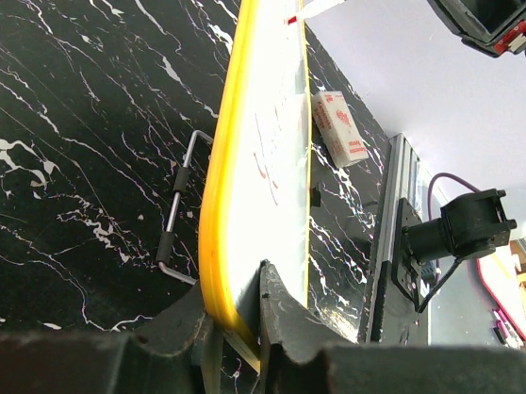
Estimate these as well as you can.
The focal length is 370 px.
Longest side of the small white box — how long?
Answer: 0.12 meters
Could you estimate how far the small white box is from the camera?
Answer: 0.53 meters
